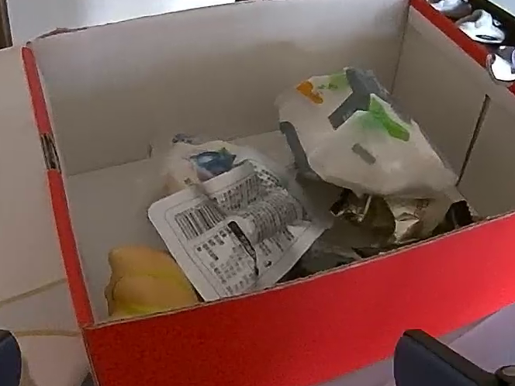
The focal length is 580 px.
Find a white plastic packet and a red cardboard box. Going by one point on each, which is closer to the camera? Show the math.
White plastic packet: pixel (345, 129), depth ~ 30.4 cm
Red cardboard box: pixel (117, 87), depth ~ 36.3 cm
Depths: 30.4 < 36.3
Closer: white plastic packet
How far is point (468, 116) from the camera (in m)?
0.357
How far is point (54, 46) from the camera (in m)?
0.328
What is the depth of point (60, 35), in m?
0.326
